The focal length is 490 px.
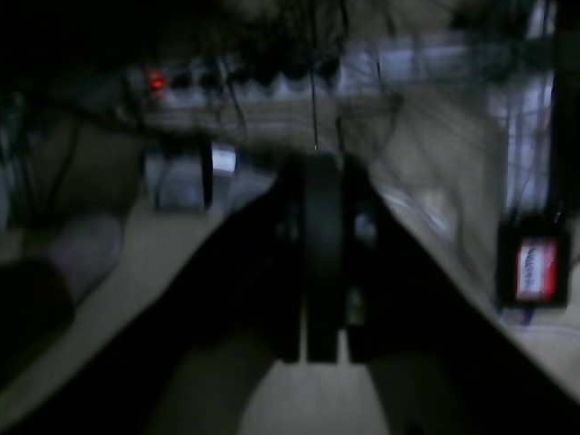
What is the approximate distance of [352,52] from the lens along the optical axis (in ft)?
1.36

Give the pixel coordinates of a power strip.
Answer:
[307, 73]

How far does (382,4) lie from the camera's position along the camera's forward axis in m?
0.40

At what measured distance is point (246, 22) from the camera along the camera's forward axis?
420 mm

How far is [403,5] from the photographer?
1.306 feet
